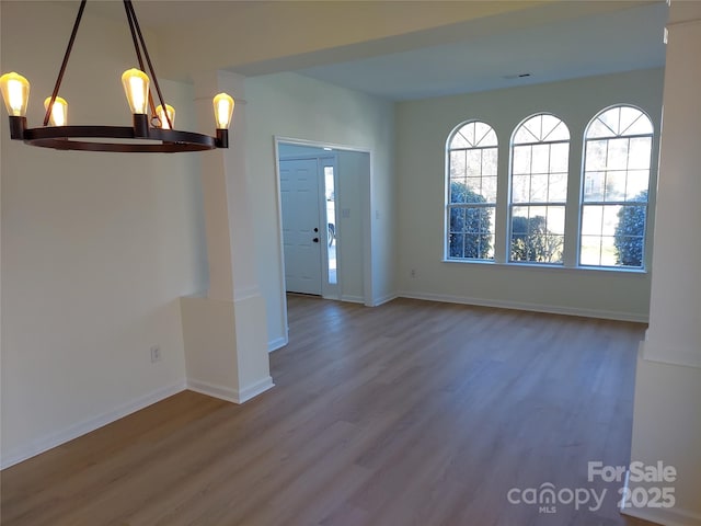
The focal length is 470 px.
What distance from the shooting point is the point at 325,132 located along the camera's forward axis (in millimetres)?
5070

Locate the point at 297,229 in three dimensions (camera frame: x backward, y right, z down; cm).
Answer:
(-684, -77, -48)

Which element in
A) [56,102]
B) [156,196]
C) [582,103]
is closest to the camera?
[56,102]

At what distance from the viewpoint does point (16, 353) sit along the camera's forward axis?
2.70 metres

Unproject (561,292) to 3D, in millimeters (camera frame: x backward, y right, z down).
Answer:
(-5633, 2516, 346)

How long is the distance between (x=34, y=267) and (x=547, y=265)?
515cm

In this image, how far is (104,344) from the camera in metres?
3.16

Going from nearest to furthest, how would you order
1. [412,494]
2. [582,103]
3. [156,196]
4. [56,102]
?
[56,102]
[412,494]
[156,196]
[582,103]

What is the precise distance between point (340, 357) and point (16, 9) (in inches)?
132

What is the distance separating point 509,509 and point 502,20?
2378 mm

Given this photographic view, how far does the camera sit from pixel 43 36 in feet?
8.96

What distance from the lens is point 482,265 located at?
609 centimetres

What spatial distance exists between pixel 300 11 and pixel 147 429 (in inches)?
110

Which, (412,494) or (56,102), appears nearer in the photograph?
(56,102)

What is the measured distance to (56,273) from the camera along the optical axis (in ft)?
9.38

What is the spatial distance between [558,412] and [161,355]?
2.86 m

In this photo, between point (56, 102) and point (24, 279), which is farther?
point (24, 279)

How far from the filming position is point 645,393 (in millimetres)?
2109

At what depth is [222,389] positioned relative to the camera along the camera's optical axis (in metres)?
3.54

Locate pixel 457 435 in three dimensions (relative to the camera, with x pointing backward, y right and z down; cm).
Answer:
(-293, 66, 107)

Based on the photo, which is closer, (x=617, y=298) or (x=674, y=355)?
(x=674, y=355)

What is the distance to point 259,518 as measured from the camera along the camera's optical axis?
2225mm

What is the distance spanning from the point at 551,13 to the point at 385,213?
4131mm
